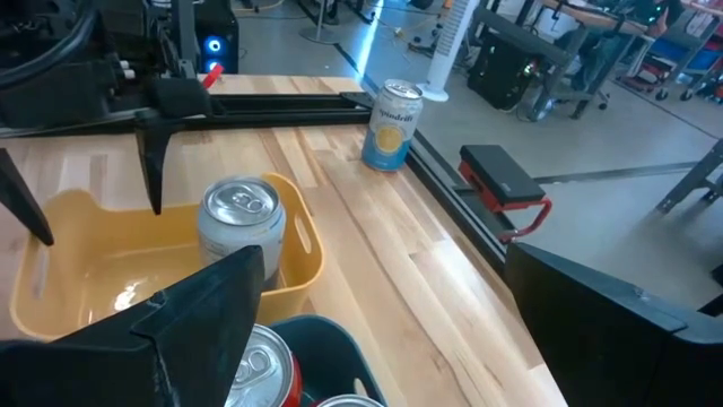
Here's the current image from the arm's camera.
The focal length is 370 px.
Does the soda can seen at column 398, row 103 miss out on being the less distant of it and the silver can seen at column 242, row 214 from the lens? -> Yes.
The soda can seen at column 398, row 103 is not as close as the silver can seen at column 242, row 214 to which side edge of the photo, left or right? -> Left.
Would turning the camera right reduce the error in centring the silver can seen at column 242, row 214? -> No.
